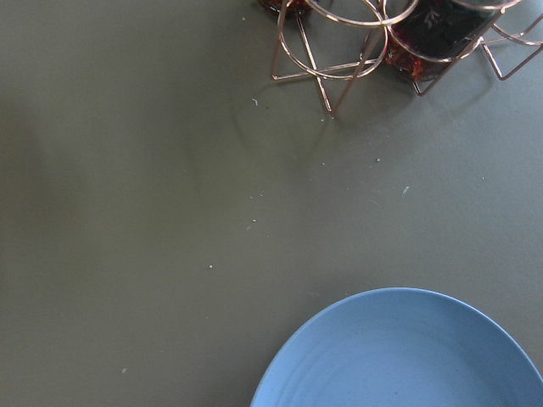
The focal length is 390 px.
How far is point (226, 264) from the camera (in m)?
0.306
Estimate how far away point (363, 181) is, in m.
0.337
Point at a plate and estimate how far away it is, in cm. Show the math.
Position in the image: (385, 347)
Opposite edges: (282, 347), (520, 347)
Size in the image = 520 − 282 = 238 px
Physical size ≈ 17.4 cm
Depth = focal length × physical size / size in the image = 390 × 17.4 / 238 = 28.5 cm
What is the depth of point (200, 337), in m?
0.289
